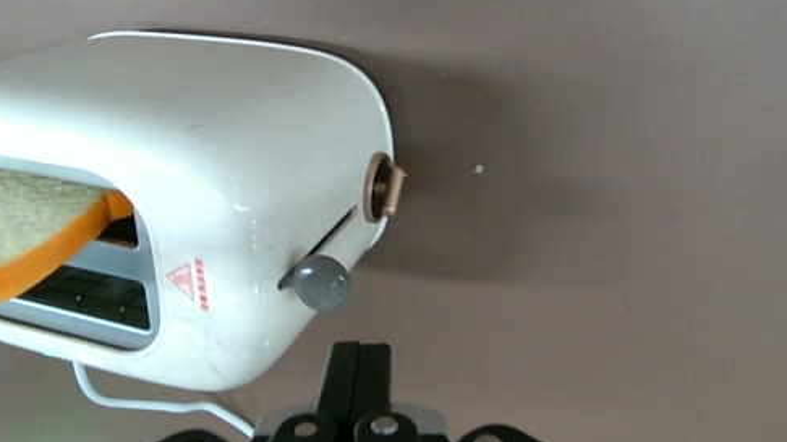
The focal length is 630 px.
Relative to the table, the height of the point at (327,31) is 0 inches.
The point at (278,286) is 6 inches above the table.
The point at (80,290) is 6 inches above the table.
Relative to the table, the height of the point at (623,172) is 0 inches.
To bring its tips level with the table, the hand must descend 9 inches.
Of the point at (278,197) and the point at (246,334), the point at (278,197) is lower.
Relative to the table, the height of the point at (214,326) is 6 inches.
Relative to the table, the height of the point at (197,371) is 6 inches.
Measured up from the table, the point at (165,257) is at 6 inches.
